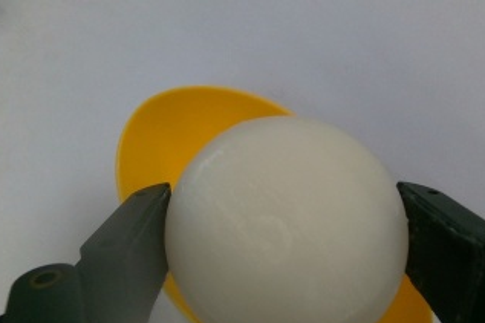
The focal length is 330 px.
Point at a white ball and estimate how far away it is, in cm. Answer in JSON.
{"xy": [286, 222], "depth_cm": 7.6}
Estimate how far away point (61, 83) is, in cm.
20.4
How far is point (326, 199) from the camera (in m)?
0.077
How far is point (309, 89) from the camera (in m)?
0.190
